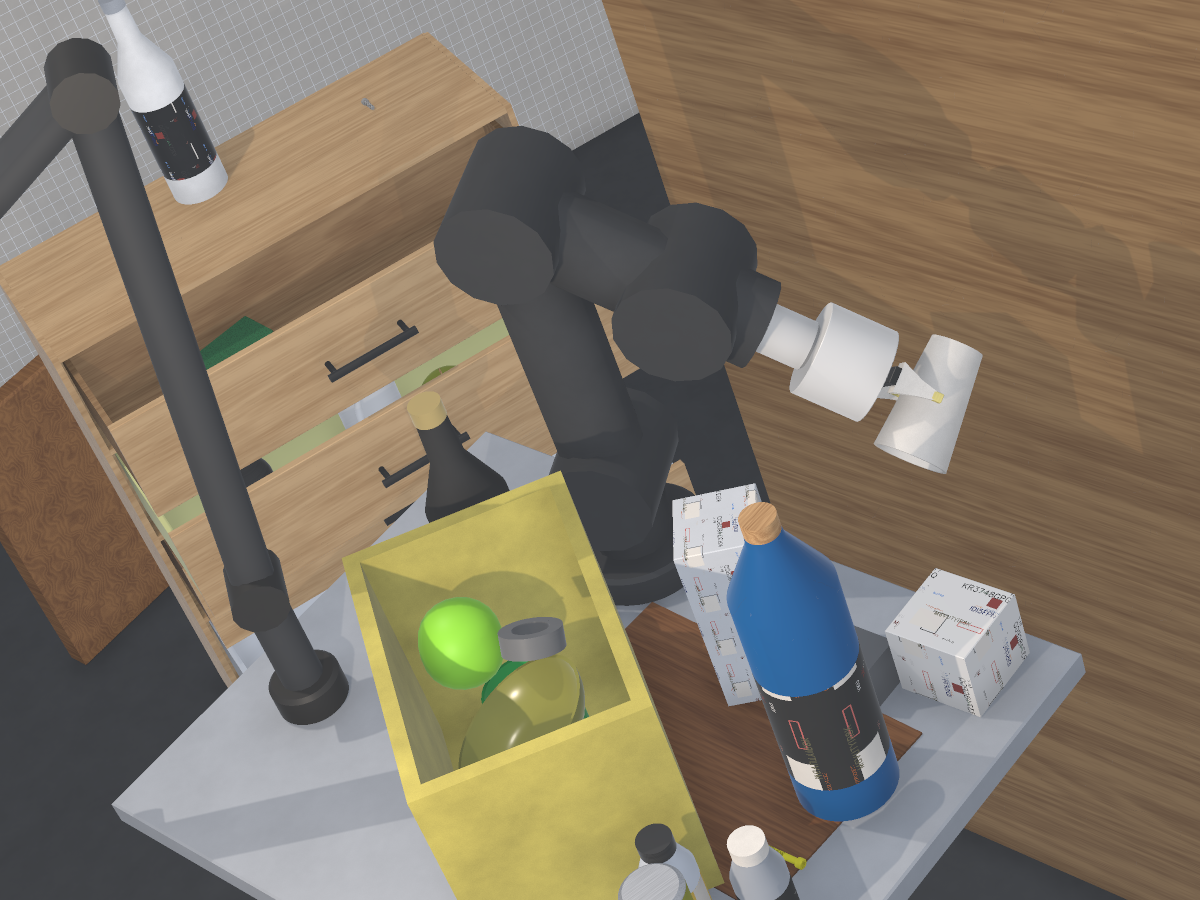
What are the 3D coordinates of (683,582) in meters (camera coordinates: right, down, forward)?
(0.069, 0.110, 2.112)

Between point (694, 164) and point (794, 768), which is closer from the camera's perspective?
point (794, 768)

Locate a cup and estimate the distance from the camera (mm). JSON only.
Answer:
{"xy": [927, 419], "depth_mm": 2128}

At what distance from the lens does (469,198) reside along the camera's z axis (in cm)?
206.8

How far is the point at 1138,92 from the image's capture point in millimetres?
2153

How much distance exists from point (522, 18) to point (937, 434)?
247.7 cm

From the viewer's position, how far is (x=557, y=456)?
2.290 meters

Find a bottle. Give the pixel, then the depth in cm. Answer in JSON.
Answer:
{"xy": [810, 671], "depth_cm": 196.6}

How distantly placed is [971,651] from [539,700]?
356 millimetres

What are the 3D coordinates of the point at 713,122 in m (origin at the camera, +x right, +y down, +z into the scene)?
(0.115, -0.331, 2.578)

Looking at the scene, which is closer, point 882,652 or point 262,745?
point 882,652

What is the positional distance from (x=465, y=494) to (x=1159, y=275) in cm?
65.7

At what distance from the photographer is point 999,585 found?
110.72 inches

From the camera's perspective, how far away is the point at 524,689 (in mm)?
2103

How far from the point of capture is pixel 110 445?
3.270 m

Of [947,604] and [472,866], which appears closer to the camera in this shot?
[472,866]

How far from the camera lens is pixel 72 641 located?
12.914 ft

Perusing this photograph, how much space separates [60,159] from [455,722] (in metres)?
2.153

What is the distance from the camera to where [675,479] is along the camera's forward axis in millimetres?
3441
